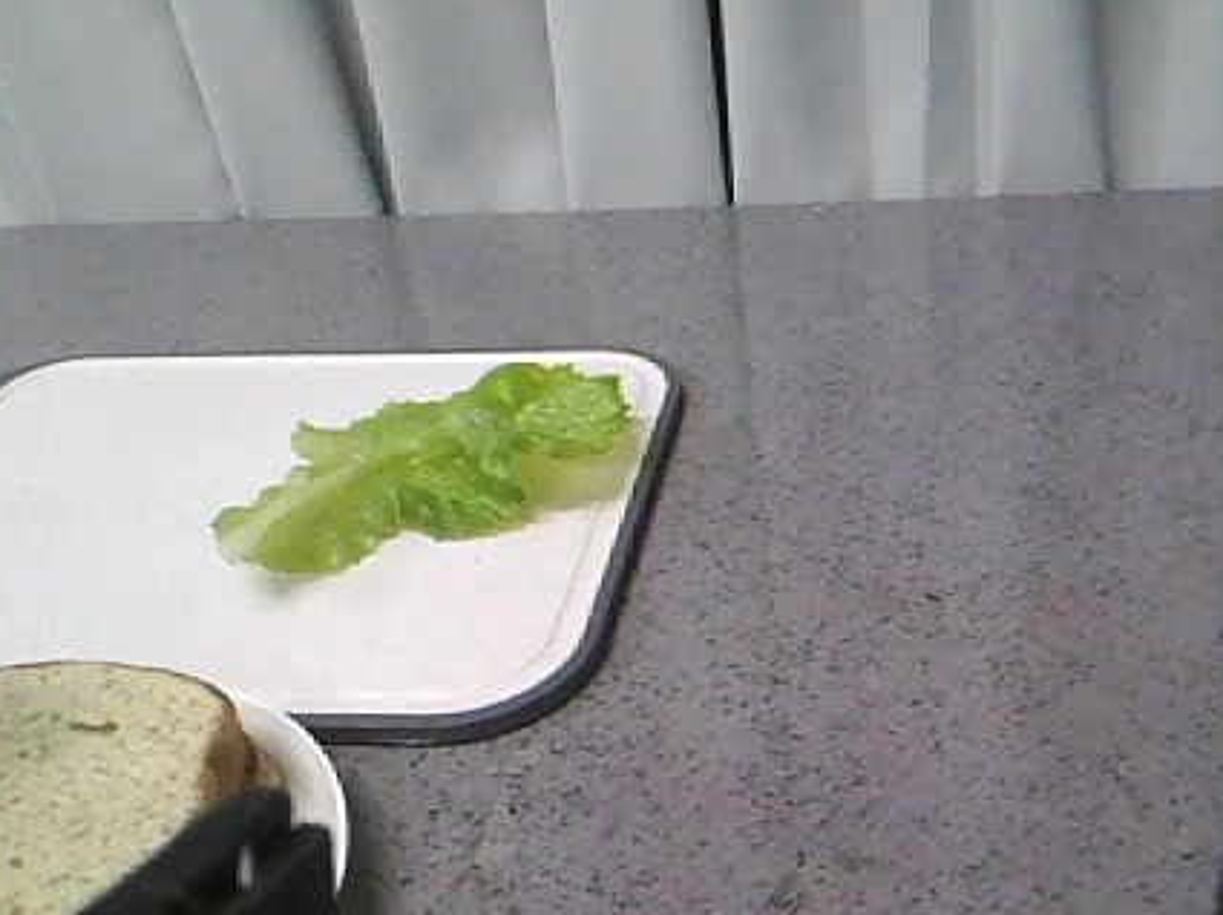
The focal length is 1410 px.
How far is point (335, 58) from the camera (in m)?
0.768
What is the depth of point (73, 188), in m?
0.815
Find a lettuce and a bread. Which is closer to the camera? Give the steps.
Lettuce: pixel (427, 464), depth ≈ 52.1 cm
Bread: pixel (12, 789), depth ≈ 36.2 cm
Compare the depths: 36.2 < 52.1
Closer: bread
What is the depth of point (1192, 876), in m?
0.358
